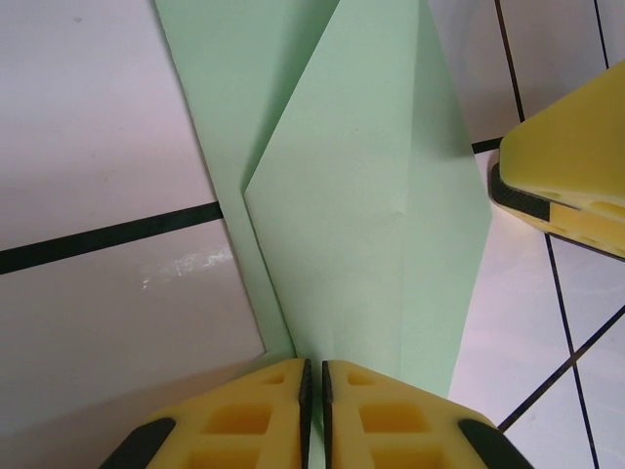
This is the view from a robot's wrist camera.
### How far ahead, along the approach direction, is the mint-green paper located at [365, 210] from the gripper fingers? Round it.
Approximately 3 cm.

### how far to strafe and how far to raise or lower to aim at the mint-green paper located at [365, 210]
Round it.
1 cm right, 3 cm up.

